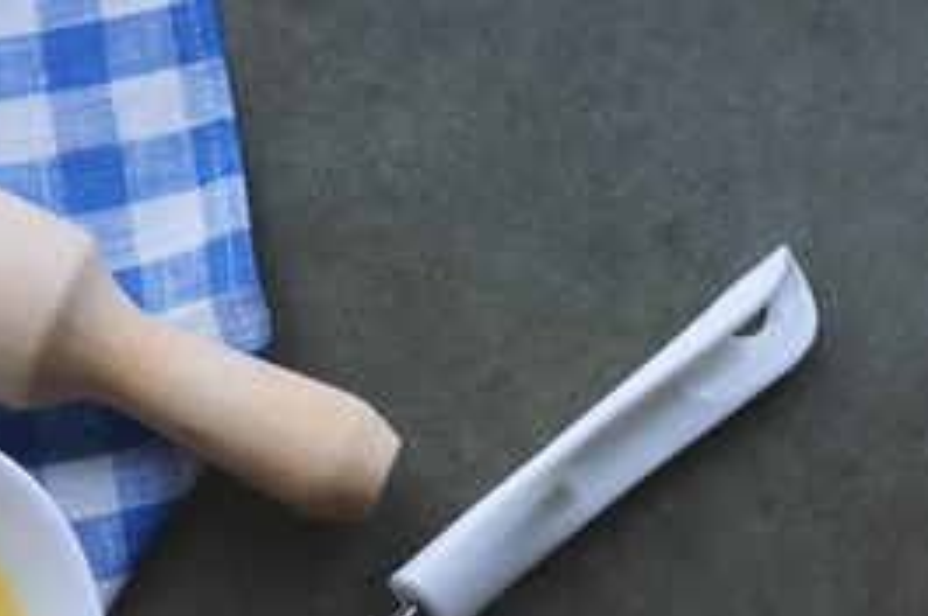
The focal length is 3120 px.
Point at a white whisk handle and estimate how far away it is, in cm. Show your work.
Pixel: (618, 446)
Opposite edges: (421, 607), (807, 285)
Apparent size = √((807 − 421)² + (607 − 285)²) = 503 px
Actual size ≈ 12.3 cm
Distance = focal length × actual size / apparent size = 3120 × 12.3 / 503 = 76.3 cm
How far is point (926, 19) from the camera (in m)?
0.792
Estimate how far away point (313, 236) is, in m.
0.783
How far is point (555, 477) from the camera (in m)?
0.759
